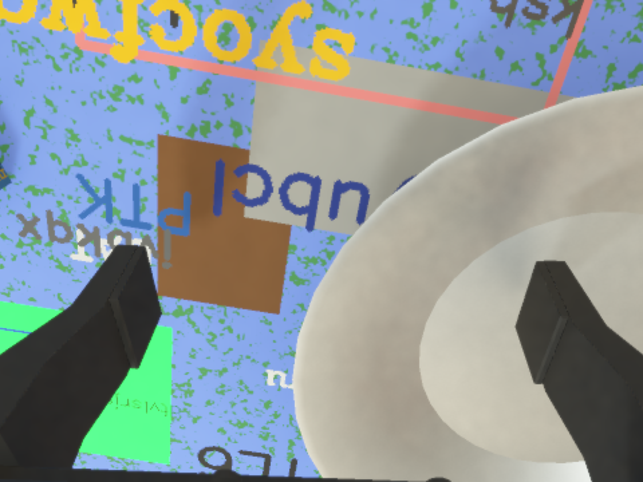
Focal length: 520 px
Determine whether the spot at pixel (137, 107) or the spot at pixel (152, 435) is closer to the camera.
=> spot at pixel (137, 107)
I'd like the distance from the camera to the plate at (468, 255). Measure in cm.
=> 14.4
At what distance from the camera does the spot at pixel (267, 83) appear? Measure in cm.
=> 13.2
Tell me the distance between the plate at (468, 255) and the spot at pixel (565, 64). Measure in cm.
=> 5.4
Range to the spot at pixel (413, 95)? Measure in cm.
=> 13.1
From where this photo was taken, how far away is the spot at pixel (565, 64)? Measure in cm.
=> 12.5
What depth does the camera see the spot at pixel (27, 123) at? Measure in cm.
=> 14.1
